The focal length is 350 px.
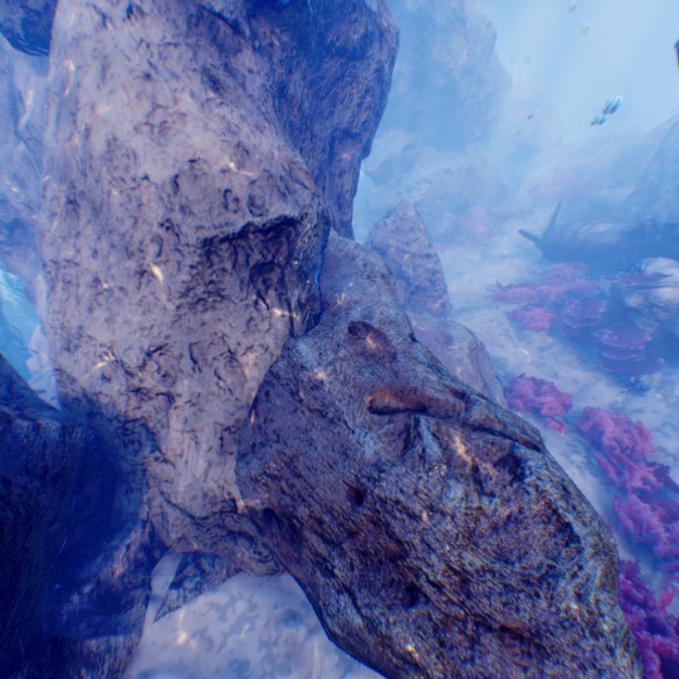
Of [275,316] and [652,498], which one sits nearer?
[275,316]

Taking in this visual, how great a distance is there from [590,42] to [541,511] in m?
59.5

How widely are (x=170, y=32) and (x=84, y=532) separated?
6.53m

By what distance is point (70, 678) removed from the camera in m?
3.33

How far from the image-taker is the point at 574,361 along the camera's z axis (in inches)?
397

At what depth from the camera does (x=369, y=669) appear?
396cm

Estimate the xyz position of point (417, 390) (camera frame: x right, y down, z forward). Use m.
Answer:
(0.92, 0.60, 4.06)

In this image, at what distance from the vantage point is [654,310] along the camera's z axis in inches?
355

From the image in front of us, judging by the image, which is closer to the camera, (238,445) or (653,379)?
(238,445)

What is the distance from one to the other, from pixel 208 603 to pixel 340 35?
954cm

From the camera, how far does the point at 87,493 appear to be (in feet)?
15.0

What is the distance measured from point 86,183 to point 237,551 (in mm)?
5119

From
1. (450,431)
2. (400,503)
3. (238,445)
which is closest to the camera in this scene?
(400,503)

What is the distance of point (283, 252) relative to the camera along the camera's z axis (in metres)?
4.61

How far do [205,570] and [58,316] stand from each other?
3914 millimetres

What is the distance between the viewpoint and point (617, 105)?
1086 cm

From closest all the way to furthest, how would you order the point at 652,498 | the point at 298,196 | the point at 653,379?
the point at 298,196 → the point at 652,498 → the point at 653,379

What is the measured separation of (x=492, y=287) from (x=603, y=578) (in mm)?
12826

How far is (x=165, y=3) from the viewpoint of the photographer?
14.4 feet

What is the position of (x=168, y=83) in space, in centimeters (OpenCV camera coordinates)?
(-208, -314, 426)

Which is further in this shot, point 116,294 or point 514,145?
point 514,145

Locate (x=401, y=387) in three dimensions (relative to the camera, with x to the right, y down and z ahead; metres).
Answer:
(0.74, 0.57, 4.16)

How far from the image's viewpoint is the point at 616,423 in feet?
25.1
